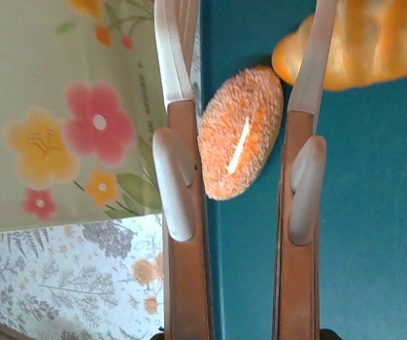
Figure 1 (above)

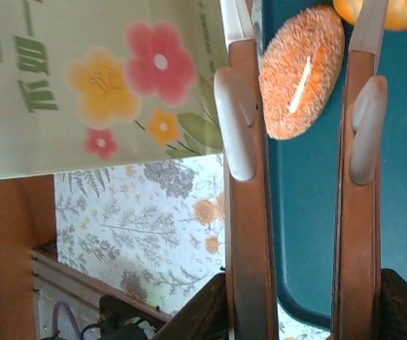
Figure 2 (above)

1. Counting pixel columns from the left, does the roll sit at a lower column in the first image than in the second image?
yes
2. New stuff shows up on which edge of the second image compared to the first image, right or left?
left
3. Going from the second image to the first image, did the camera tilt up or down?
up
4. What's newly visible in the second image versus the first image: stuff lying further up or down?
down
